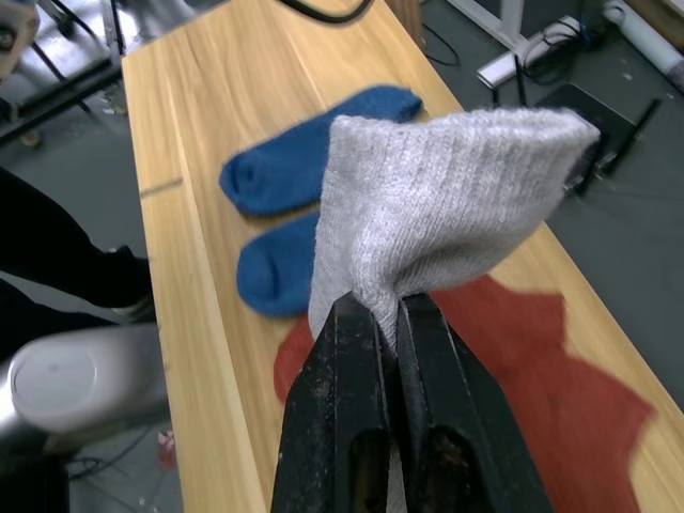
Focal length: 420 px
Estimate the distance that separates pixel <492, 330> and pixel <391, 136>. Give it in metres. 0.204 meters
Judging by depth only, is pixel <589, 26> nearer to the viewer than pixel <492, 330>? Reply YES or NO. NO
Need to know the nearer one: pixel <497, 291> or pixel <109, 350>. Pixel <497, 291>
what is distance of pixel <391, 136> to the camera
Give it in metres. 0.078 meters
Estimate how far from the lens pixel <274, 361> is. Give it in metres. 0.285 meters
